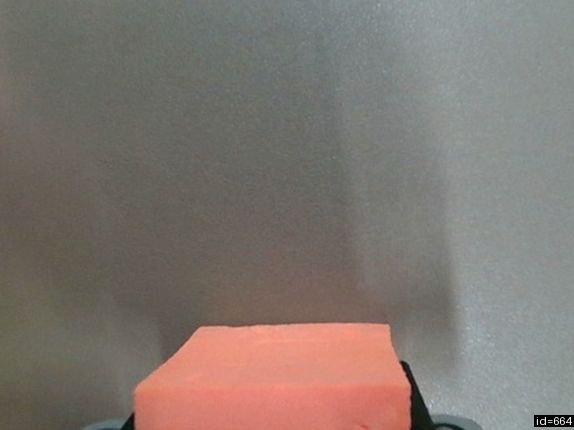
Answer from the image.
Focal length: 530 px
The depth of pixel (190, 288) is 18 cm.
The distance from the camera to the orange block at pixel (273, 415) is 11 cm.
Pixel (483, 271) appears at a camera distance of 17 cm.
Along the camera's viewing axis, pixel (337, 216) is 17 cm out.
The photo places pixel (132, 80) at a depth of 18 cm.
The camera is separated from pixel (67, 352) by 19 cm.
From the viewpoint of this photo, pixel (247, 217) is 18 cm away.
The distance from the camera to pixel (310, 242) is 17 cm.
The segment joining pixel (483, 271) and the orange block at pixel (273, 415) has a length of 9 cm.
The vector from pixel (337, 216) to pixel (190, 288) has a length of 5 cm.
